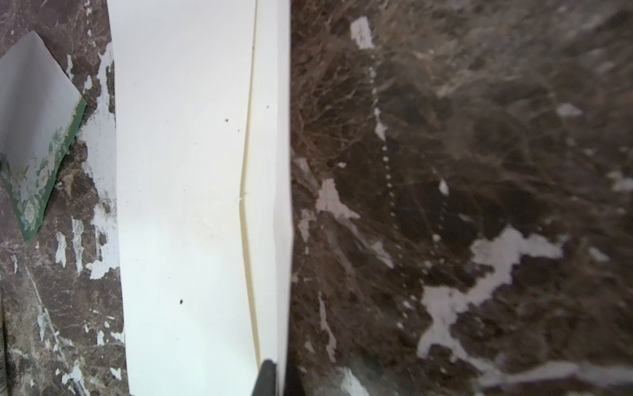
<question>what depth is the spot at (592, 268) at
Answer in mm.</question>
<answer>88 mm from the camera.</answer>
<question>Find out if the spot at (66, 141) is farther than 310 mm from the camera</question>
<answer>No</answer>
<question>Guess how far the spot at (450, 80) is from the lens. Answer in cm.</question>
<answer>About 9.6 cm.</answer>
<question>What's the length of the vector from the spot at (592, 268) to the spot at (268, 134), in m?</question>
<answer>0.105 m</answer>
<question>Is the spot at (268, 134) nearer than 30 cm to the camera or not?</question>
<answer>Yes</answer>
